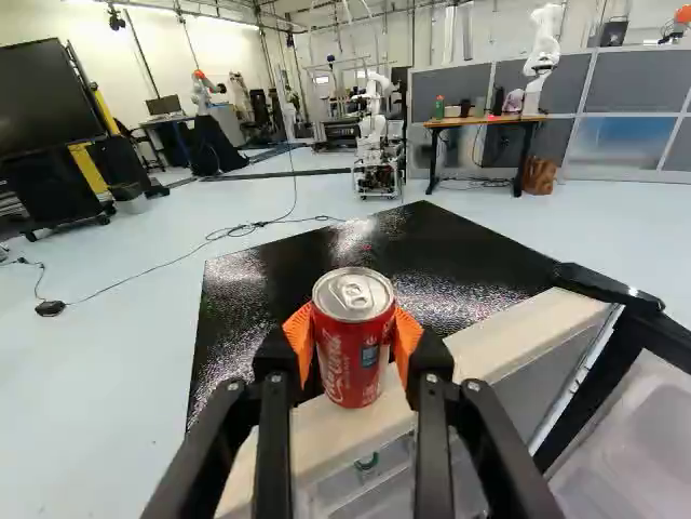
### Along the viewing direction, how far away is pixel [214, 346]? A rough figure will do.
1 ft

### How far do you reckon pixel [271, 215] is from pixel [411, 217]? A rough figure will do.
8 ft

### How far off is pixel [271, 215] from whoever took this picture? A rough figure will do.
9 ft

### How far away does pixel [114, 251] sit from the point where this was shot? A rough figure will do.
8 ft

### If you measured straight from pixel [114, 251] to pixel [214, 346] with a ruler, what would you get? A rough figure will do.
10 ft

